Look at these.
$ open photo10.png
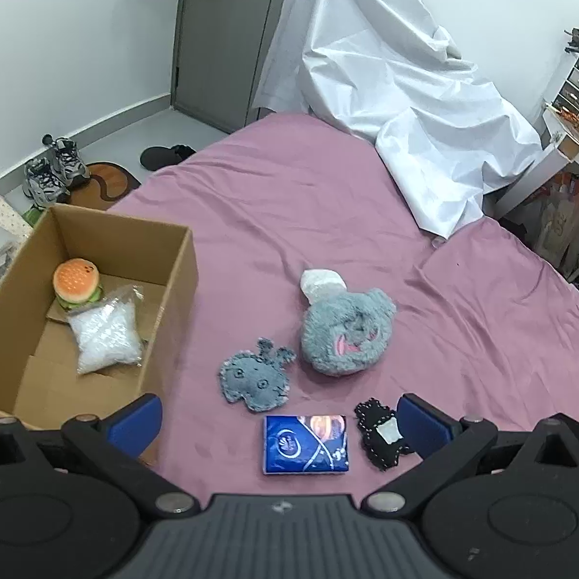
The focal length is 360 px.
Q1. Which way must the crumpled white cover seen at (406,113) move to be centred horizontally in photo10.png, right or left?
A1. Left.

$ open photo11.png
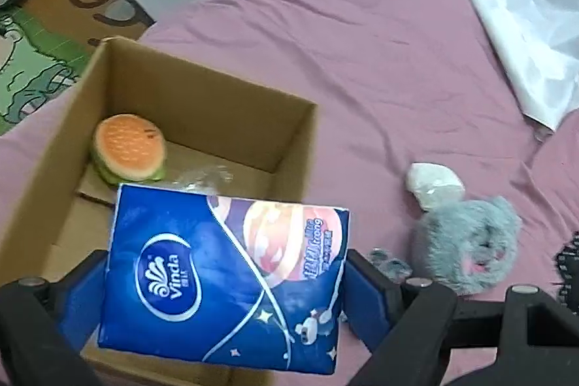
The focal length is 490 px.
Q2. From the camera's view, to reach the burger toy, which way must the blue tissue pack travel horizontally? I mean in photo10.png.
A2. Left.

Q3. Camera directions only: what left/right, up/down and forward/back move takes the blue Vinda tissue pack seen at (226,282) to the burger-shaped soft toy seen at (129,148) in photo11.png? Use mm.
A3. Left 68 mm / up 33 mm / forward 209 mm.

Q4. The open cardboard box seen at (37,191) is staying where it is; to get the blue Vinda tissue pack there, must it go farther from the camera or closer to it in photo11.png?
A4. Farther.

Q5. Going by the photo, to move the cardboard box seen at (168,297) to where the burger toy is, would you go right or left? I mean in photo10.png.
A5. Left.

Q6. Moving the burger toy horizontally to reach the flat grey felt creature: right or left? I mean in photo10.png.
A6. Right.

